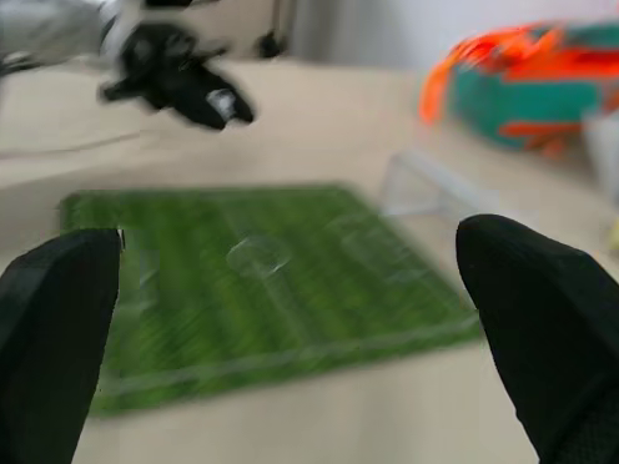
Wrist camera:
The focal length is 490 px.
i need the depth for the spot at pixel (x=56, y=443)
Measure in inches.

2.8 in

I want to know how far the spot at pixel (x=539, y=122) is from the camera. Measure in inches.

22.8 in

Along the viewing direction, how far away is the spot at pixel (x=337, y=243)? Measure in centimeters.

34.9 cm

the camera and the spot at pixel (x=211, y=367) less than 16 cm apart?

No

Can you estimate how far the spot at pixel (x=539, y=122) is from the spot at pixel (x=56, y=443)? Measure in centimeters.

61.3 cm

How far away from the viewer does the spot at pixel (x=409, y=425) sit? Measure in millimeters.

218 mm

